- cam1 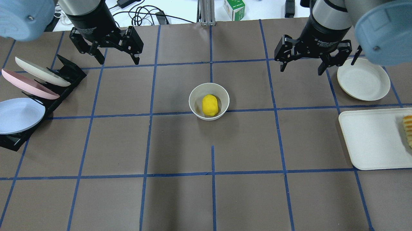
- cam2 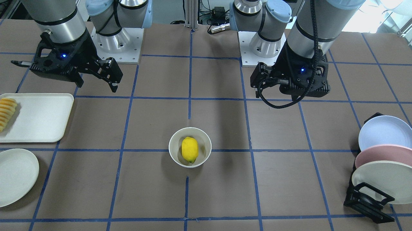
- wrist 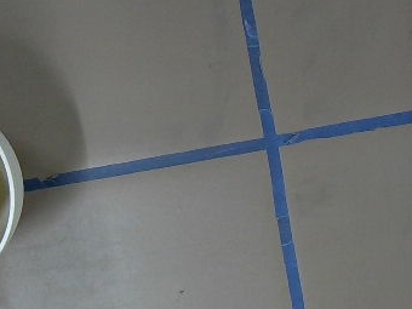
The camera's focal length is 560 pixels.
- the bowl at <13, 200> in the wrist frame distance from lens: 39.9 centimeters
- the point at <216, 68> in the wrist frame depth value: 44.8 centimeters
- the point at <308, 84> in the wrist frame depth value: 44.4 centimeters
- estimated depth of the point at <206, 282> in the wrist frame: 46.3 centimeters
